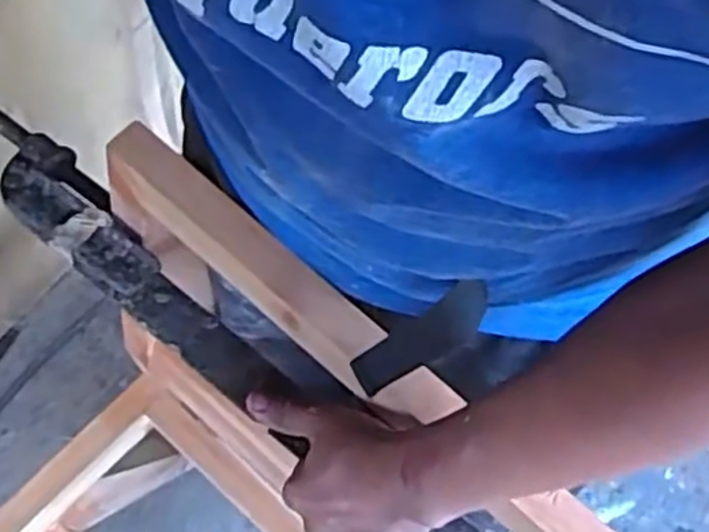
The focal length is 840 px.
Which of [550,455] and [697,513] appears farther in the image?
[697,513]

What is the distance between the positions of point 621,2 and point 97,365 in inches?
49.37

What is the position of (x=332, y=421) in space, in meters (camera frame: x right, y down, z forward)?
(-0.013, 0.096, 0.515)

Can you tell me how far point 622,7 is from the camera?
17.8 centimetres

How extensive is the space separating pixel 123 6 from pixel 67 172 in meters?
0.511

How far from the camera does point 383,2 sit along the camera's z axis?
0.220 m

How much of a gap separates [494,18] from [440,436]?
0.283 m

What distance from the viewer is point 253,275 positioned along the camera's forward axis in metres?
0.524

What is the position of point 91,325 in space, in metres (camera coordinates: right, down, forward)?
(-0.418, 0.096, 1.337)

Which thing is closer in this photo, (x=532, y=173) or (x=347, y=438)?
(x=532, y=173)

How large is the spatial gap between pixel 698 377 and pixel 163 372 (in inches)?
22.01

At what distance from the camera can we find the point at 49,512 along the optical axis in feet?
2.819

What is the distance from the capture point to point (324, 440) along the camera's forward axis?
1.680ft

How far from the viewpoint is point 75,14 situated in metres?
1.032

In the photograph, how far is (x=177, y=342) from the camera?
58.2 centimetres

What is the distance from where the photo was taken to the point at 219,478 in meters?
0.863

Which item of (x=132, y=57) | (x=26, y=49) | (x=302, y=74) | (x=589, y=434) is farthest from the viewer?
(x=132, y=57)

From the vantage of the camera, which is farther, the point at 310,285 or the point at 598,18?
the point at 310,285

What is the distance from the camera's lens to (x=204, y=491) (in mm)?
1278

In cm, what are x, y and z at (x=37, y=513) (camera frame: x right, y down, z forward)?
(-32.1, 25.1, 84.3)

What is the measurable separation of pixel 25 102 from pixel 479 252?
0.932m

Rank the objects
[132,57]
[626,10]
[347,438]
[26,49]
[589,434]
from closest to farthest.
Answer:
[626,10]
[589,434]
[347,438]
[26,49]
[132,57]

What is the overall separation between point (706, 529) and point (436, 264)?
1146mm
